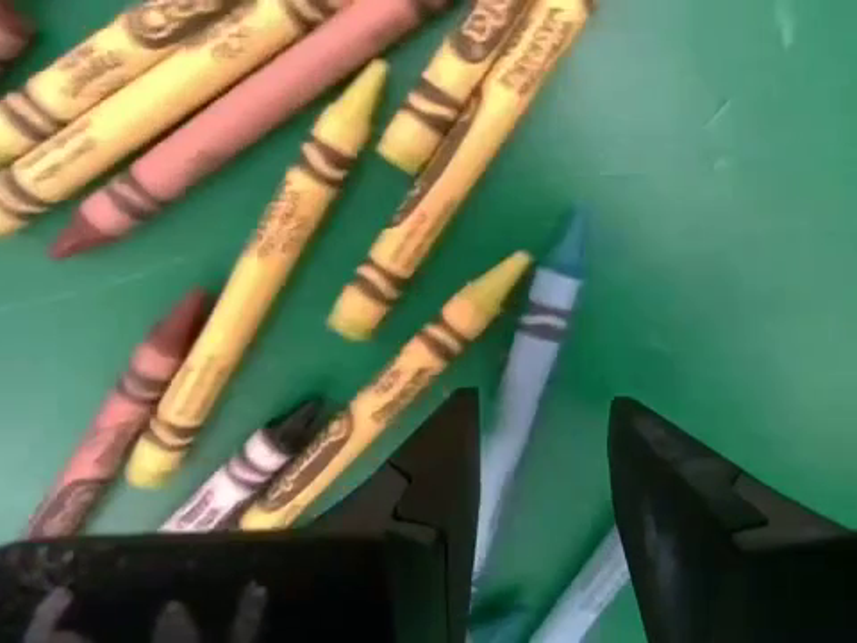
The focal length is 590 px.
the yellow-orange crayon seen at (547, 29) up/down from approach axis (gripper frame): up by 7 cm
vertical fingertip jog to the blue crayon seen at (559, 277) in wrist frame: up by 3 cm
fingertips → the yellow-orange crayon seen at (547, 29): 7 cm
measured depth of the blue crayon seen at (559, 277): 10 cm
